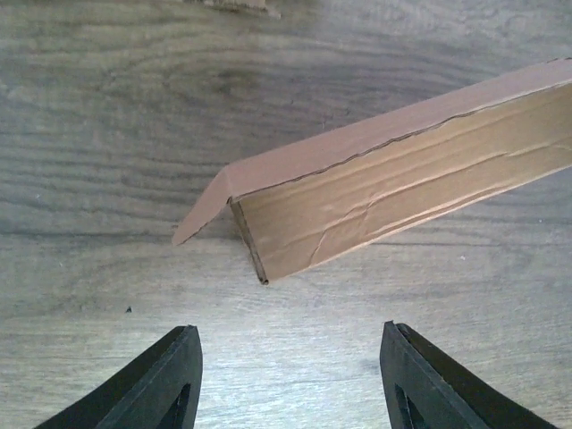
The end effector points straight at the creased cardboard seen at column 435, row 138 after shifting 6.3 cm right and 3.9 cm up.
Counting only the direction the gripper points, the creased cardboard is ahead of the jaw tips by 8.0 cm.
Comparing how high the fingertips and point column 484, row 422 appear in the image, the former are higher.
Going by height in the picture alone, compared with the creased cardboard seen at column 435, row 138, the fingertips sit lower.
